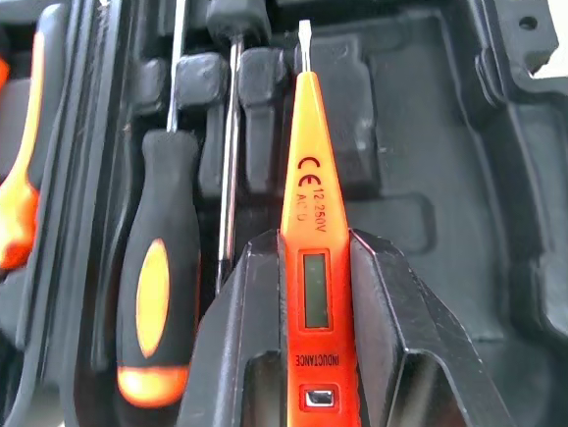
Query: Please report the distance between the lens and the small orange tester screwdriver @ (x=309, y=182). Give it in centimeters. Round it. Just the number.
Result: 9
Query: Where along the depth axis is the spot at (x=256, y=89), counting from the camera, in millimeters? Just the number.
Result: 127
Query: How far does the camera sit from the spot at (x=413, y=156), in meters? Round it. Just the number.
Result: 0.13
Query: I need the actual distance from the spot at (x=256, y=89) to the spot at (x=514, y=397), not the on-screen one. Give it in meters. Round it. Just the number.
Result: 0.12
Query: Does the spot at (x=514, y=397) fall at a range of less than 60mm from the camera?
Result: Nope
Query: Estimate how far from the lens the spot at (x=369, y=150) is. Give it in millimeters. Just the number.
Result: 117
